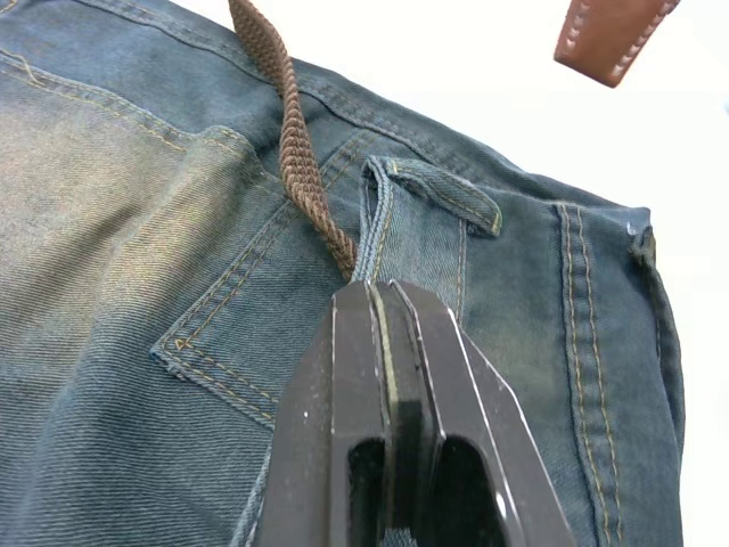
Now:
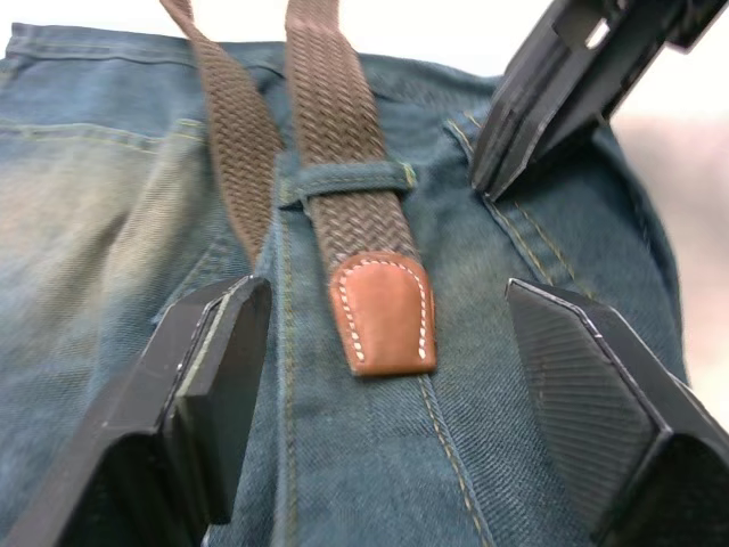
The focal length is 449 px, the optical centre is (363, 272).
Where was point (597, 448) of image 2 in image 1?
on the gripper
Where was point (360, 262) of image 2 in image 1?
moved
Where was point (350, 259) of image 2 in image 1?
moved
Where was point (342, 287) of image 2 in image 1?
moved
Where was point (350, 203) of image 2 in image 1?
moved
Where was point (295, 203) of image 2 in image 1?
moved
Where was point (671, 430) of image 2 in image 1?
on the gripper
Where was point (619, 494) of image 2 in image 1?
on the gripper
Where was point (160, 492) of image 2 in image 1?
on the gripper
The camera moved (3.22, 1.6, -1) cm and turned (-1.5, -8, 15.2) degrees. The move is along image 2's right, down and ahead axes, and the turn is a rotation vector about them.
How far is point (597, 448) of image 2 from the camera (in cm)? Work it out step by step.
In image 1: it moves with the camera, so can't triangulate
Depth by eye: about 6.7 cm
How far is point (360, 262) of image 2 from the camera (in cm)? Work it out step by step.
In image 1: it moved, so can't triangulate
Depth by eye: about 13.1 cm
